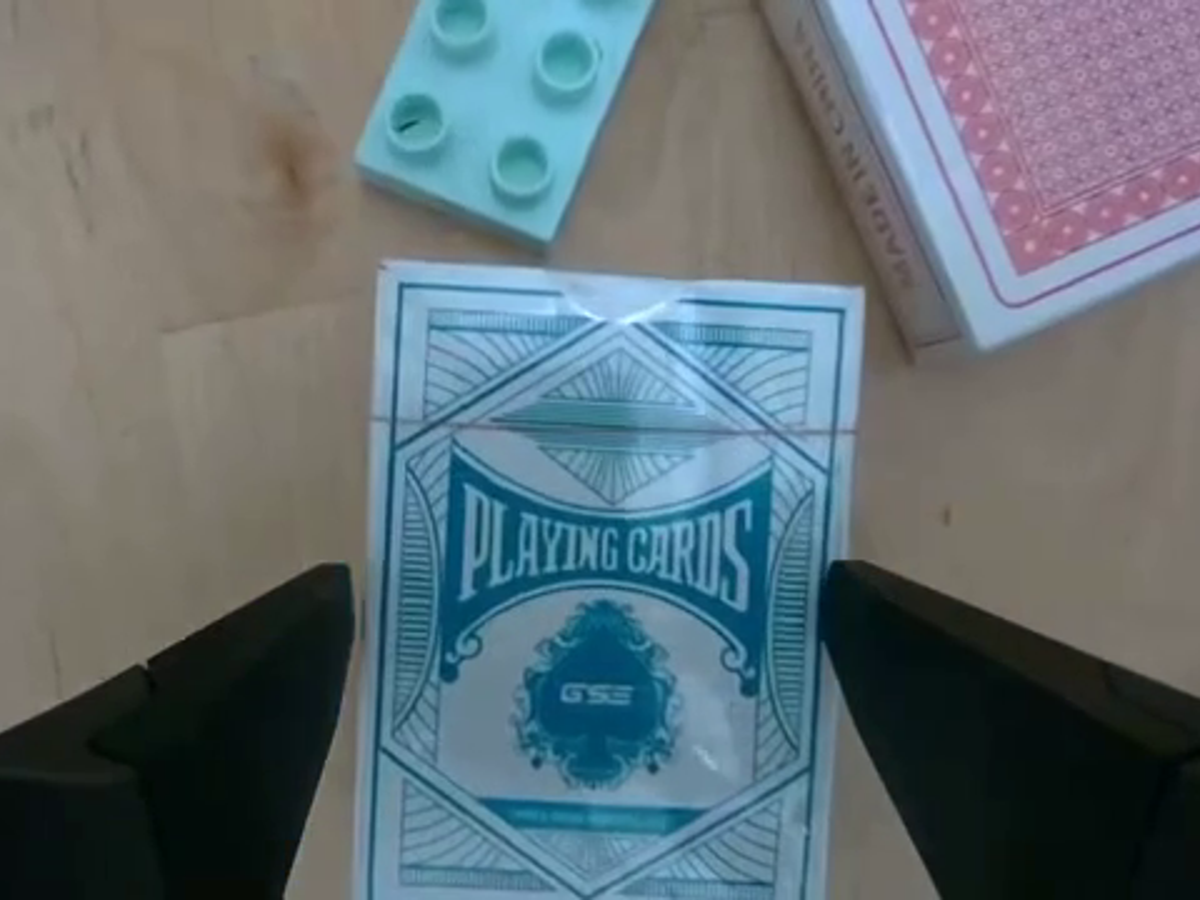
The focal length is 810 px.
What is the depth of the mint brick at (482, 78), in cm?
11.5
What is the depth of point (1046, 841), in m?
0.07
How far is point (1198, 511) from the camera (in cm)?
12.3
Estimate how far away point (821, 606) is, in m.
0.11
